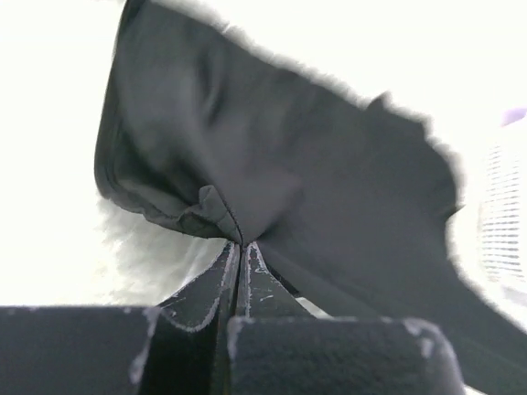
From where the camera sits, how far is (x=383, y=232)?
0.466m

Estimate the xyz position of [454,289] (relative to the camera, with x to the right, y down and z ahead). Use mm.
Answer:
(244, 117, 453)

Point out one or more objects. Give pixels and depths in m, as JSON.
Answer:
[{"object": "cloth", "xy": [314, 175], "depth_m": 0.453}]

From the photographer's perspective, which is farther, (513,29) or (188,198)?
(513,29)

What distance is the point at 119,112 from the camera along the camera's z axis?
0.342 m

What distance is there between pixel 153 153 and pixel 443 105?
1.796ft

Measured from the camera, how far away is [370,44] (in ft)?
1.884

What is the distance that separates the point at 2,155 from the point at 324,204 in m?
0.339

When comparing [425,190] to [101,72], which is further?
[425,190]

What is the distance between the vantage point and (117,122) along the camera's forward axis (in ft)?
1.117

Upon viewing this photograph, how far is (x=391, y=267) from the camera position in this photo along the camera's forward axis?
1.453 ft

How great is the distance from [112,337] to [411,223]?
51.4 cm

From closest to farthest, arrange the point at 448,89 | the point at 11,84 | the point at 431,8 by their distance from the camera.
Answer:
the point at 11,84 < the point at 431,8 < the point at 448,89

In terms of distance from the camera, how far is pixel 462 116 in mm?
675

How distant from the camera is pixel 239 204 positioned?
369 millimetres

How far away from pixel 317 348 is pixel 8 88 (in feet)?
1.291

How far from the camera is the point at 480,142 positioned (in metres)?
0.694

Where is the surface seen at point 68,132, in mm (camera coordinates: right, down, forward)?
(-189, -63, 343)
